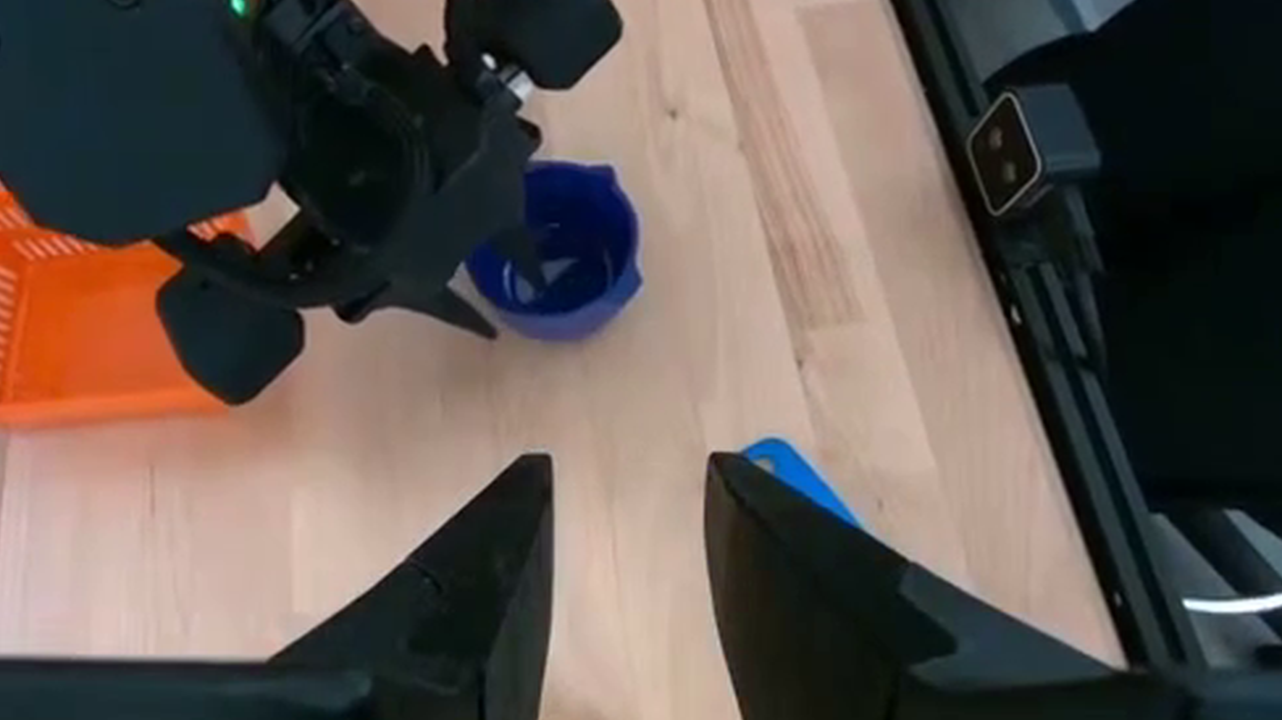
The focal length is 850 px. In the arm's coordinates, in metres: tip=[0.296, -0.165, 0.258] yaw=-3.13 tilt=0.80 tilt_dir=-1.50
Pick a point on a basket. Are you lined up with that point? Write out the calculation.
Basket: at (27, 342)
Going straight down, the gripper lands at: (613, 664)
Error right in the image ≈ -0.290 m
Error up in the image ≈ 0.153 m
Image right, in the arm's axes = (cos(yaw), sin(yaw)) = (cos(-3.13), sin(-3.13)) = (-1.000, -0.012)
Image up, in the arm's axes = (-sin(yaw), cos(yaw)) = (0.012, -1.000)
Move = error right * image right + error up * image up = -0.290 * (-1.000, -0.012) + 0.153 * (0.012, -1.000) = (0.292, -0.150) m
Target = tip + move = (0.296, -0.165) + (0.292, -0.150) = (0.588, -0.315) m
Distance to move = sqrt(0.292^2 + (-0.150)^2) = 0.328 m
Lined up (within 0.02 m)? 0.328 >= 0.02, so no
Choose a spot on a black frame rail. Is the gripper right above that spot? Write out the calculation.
Black frame rail: at (1154, 629)
Going straight down, the gripper lands at: (613, 664)
Error right in the image ≈ 0.211 m
Error up in the image ≈ 0.011 m
Image right, in the arm's axes = (cos(yaw), sin(yaw)) = (cos(-3.13), sin(-3.13)) = (-1.000, -0.012)
Image up, in the arm's axes = (-sin(yaw), cos(yaw)) = (0.012, -1.000)
Move = error right * image right + error up * image up = 0.211 * (-1.000, -0.012) + 0.011 * (0.012, -1.000) = (-0.211, -0.014) m
Target = tip + move = (0.296, -0.165) + (-0.211, -0.014) = (0.085, -0.179) m
Distance to move = sqrt((-0.211)^2 + (-0.014)^2) = 0.211 m
Lined up (within 0.02 m)? 0.211 >= 0.02, so no
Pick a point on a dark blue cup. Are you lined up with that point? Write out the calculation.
Dark blue cup: at (581, 219)
Going straight down, the gripper lands at: (613, 664)
Error right in the image ≈ -0.008 m
Error up in the image ≈ 0.185 m
Image right, in the arm's axes = (cos(yaw), sin(yaw)) = (cos(-3.13), sin(-3.13)) = (-1.000, -0.012)
Image up, in the arm's axes = (-sin(yaw), cos(yaw)) = (0.012, -1.000)
Move = error right * image right + error up * image up = -0.008 * (-1.000, -0.012) + 0.185 * (0.012, -1.000) = (0.010, -0.185) m
Target = tip + move = (0.296, -0.165) + (0.010, -0.185) = (0.306, -0.350) m
Distance to move = sqrt(0.010^2 + (-0.185)^2) = 0.185 m
Lined up (within 0.02 m)? 0.185 >= 0.02, so no
